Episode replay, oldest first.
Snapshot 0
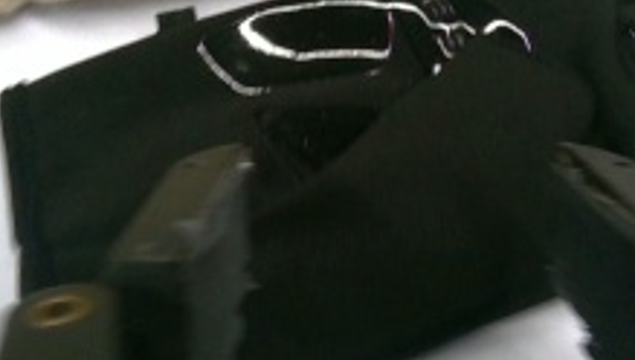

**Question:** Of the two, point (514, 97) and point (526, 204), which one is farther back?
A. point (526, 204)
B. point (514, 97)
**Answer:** B.

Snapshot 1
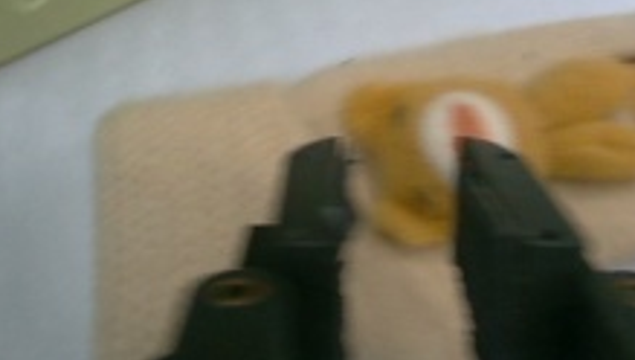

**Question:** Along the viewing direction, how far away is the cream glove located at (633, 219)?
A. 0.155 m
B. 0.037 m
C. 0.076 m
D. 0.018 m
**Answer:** A.

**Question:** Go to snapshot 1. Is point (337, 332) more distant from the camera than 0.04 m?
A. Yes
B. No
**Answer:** A.

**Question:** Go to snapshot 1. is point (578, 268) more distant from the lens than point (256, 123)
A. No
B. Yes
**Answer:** A.

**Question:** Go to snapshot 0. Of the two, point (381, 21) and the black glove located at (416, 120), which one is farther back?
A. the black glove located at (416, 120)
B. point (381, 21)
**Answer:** B.

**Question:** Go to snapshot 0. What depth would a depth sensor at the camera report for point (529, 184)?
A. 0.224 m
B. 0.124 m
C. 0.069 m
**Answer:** B.

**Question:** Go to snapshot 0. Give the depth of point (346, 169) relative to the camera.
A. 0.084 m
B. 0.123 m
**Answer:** B.

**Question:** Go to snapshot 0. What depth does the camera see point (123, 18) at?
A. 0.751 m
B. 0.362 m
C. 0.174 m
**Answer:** C.

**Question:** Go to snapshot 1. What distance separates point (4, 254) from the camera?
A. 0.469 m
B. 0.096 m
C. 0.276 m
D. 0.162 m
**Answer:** D.

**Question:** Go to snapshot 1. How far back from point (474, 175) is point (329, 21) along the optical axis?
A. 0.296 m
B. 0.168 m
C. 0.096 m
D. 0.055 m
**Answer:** C.

